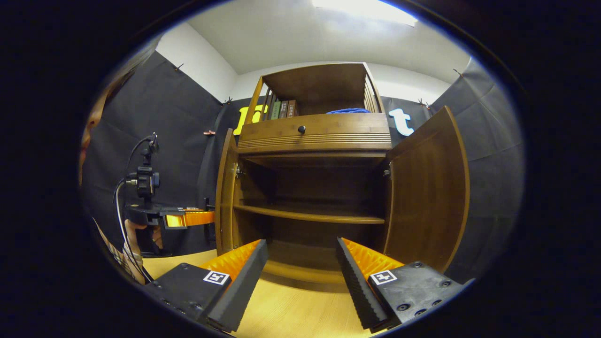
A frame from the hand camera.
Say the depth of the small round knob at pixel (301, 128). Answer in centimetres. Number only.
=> 47.7
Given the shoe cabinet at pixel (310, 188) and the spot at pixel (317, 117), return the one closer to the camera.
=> spot at pixel (317, 117)
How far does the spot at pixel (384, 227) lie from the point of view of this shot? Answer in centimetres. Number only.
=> 37.7
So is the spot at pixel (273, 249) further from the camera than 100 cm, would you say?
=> Nope.
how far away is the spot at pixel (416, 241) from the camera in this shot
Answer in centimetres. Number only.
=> 19.7
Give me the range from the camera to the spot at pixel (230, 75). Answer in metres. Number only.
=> 1.708
